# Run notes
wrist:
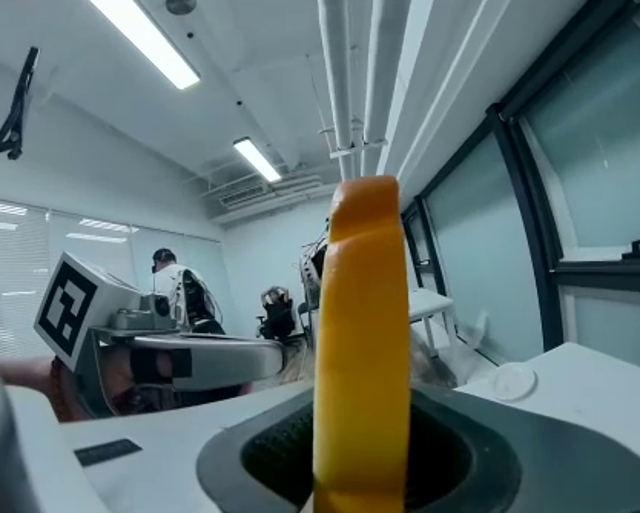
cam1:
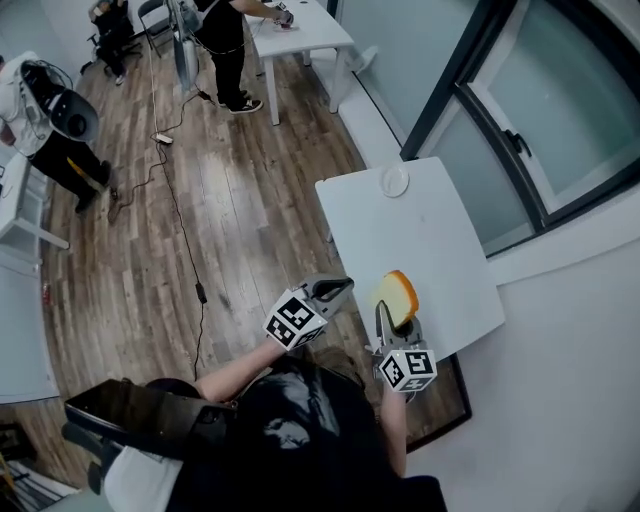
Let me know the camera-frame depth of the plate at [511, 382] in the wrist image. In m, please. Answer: 0.43m
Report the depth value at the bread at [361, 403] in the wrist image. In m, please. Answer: 0.06m
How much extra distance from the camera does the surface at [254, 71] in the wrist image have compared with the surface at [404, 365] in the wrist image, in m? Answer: 1.94m
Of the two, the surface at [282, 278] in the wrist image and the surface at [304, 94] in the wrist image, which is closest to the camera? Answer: the surface at [304, 94] in the wrist image
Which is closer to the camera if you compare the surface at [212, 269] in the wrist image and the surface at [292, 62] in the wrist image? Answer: the surface at [292, 62] in the wrist image
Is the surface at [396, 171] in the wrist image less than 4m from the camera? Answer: yes
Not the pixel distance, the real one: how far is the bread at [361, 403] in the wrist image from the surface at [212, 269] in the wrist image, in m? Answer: 4.67m
